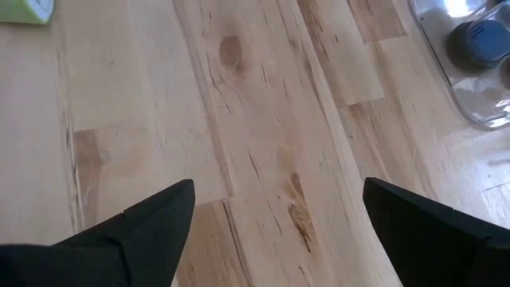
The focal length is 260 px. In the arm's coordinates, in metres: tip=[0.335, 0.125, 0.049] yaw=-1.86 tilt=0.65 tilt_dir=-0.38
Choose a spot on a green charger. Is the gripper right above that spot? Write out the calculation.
Green charger: at (20, 11)
Where the gripper would land: (269, 198)
Gap right in the image ≈ -0.158 m
Gap up in the image ≈ 0.109 m
Image right, in the arm's axes = (cos(yaw), sin(yaw)) = (cos(-1.86), sin(-1.86)) = (-0.285, -0.958)
Image up, in the arm's axes = (-sin(yaw), cos(yaw)) = (0.958, -0.285)
Move = gap right · image right + gap up · image up = -0.158 · (-0.285, -0.958) + 0.109 · (0.958, -0.285) = (0.149, 0.120) m
Goal = tip + move = (0.335, 0.125) + (0.149, 0.120) = (0.484, 0.245) m
Length of the move = √(0.149² + 0.120²) = 0.191 m
Lined up (within 0.02 m)? 0.191 ≥ 0.02, so no
